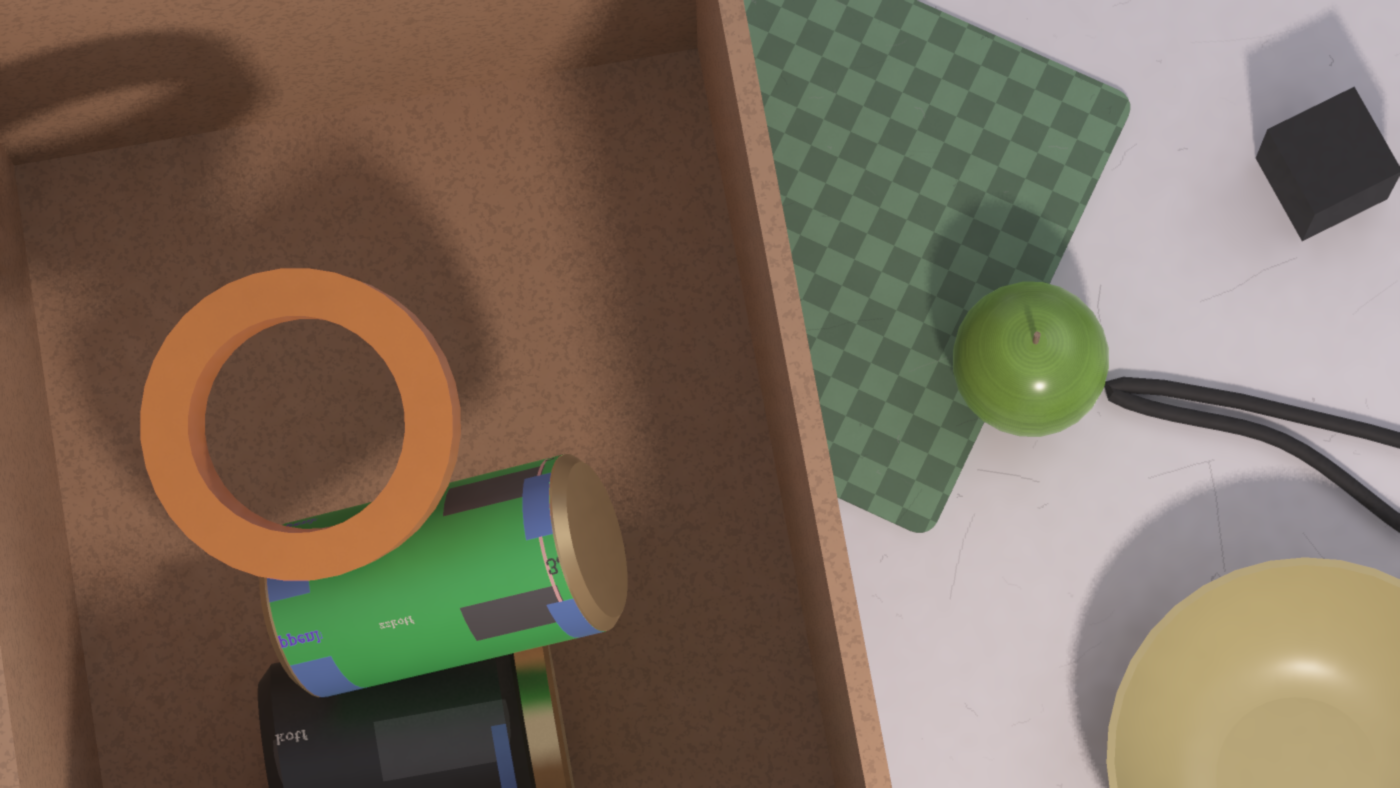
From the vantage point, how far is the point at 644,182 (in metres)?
1.678

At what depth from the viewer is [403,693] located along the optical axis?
154.2 cm

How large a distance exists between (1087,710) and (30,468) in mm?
423

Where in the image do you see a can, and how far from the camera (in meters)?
(459, 582), 1.483 meters

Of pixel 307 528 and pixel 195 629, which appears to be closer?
pixel 307 528

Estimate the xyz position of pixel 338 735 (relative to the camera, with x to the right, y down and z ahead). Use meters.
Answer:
(-0.134, 0.127, 1.536)

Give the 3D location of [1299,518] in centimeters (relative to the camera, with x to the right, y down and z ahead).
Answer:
(23.9, 5.0, 164.7)

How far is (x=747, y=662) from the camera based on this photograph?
163.0cm

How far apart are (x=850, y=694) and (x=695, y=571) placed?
0.240 m

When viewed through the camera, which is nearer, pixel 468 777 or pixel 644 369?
pixel 468 777

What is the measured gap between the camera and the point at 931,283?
65.72 inches

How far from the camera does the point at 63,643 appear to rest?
1579mm

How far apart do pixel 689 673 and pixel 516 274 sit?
0.583 feet

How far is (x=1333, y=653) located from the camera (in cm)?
162.3

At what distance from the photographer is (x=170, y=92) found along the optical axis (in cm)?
162.9

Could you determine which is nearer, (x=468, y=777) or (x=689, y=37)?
(x=468, y=777)

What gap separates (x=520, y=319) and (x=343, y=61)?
0.127 m

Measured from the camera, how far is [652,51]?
168.5 cm
